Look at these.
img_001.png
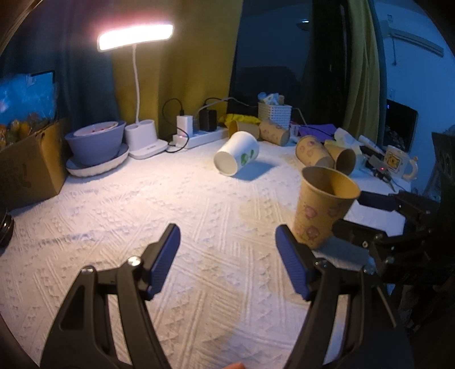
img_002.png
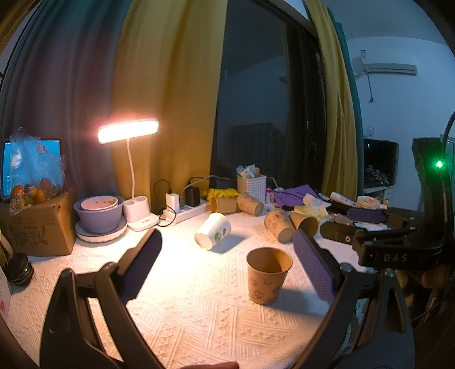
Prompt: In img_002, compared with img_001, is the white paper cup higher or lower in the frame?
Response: lower

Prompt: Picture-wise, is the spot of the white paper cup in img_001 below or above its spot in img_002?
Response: above

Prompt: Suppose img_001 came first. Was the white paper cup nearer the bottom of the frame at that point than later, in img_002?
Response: no

